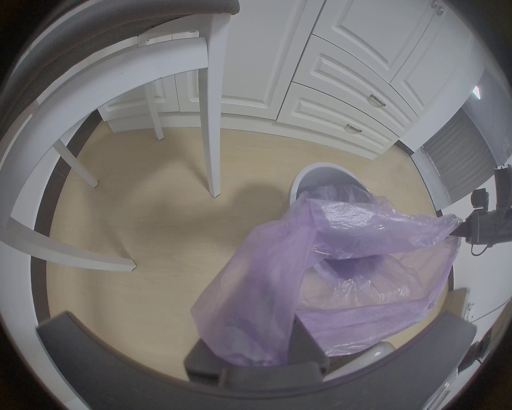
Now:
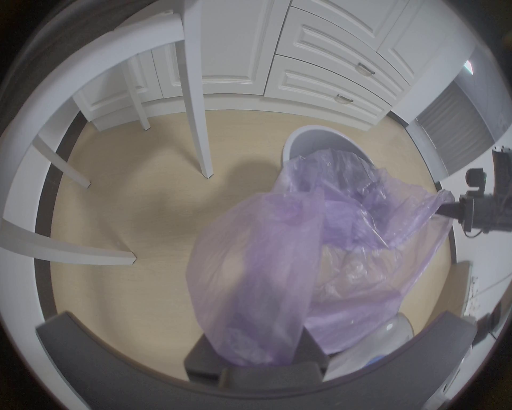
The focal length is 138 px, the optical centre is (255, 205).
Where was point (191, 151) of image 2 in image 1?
[201, 168]
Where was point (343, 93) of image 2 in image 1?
[353, 123]
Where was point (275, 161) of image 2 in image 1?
[280, 186]
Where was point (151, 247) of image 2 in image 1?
[152, 258]
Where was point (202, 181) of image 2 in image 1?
[208, 199]
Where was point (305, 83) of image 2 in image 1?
[317, 112]
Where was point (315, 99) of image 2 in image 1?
[325, 127]
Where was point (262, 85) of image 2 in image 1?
[276, 111]
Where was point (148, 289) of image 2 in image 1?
[143, 297]
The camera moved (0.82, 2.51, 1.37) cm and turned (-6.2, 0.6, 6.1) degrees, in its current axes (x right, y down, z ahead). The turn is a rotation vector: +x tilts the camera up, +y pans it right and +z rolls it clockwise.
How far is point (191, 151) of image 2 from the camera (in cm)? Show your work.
Match in image 1: (201, 168)
Lens distortion: too large to triangulate
Depth ≈ 42.6 cm
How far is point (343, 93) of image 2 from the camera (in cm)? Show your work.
Match in image 1: (353, 123)
Lens distortion: too large to triangulate
Depth ≈ 46.7 cm
